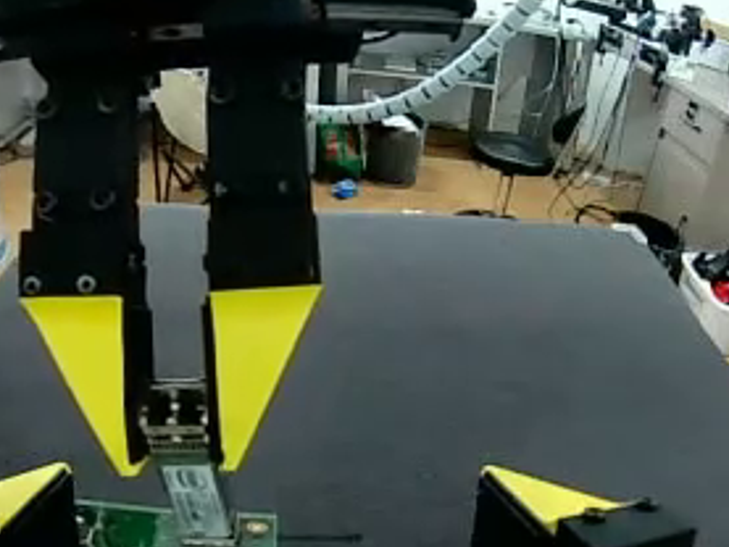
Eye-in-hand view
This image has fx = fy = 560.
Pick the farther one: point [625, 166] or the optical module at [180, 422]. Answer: point [625, 166]
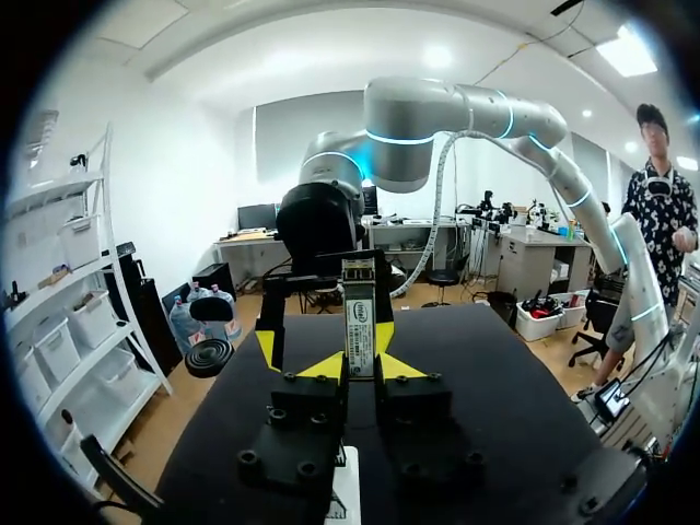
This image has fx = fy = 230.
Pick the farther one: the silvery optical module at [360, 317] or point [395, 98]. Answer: point [395, 98]
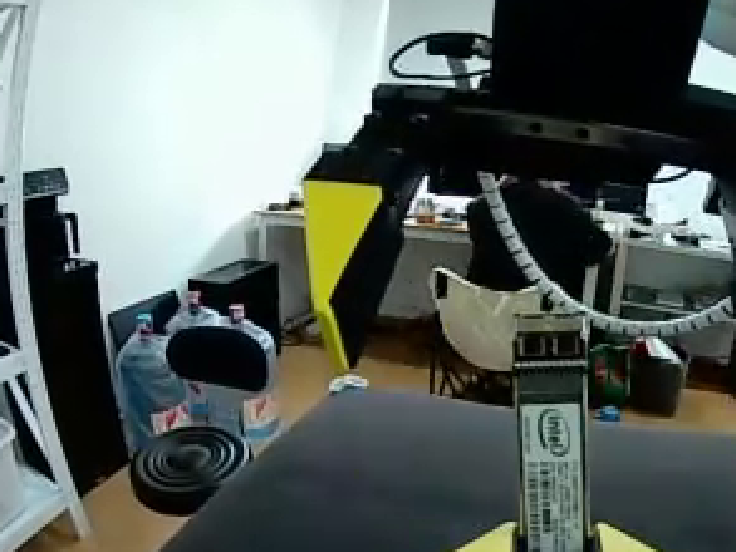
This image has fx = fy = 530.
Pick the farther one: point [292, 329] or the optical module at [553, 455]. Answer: point [292, 329]
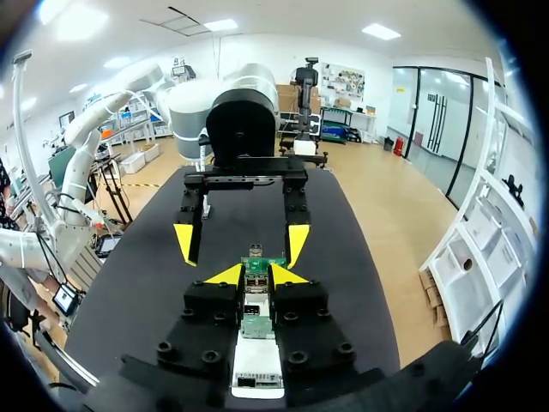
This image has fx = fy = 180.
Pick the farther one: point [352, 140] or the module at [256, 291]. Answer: point [352, 140]
